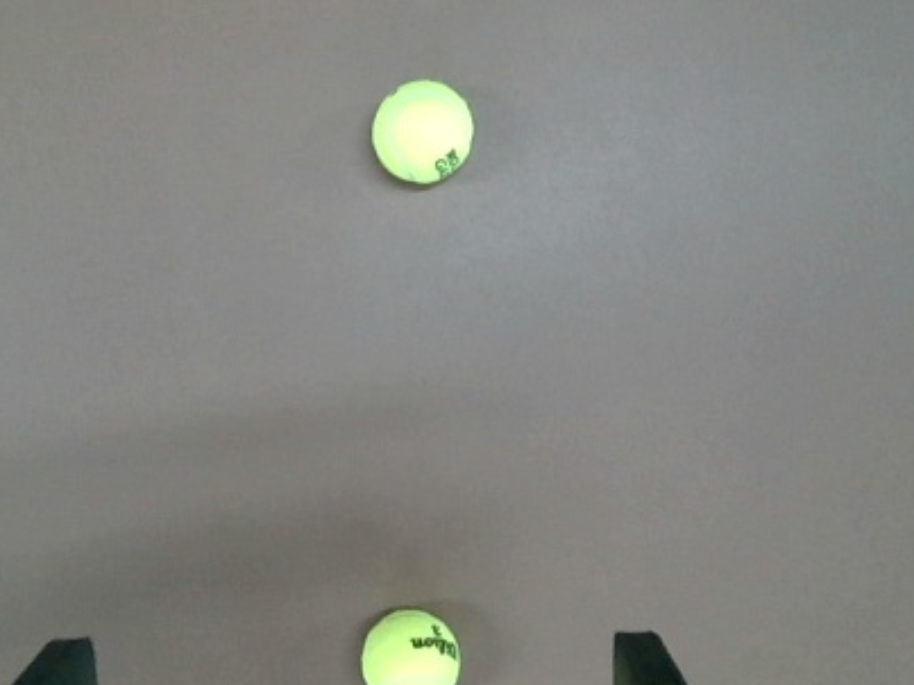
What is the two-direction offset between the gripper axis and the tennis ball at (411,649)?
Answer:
1.3 cm right, 19.9 cm down
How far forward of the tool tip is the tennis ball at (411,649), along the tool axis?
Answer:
~39.6 cm
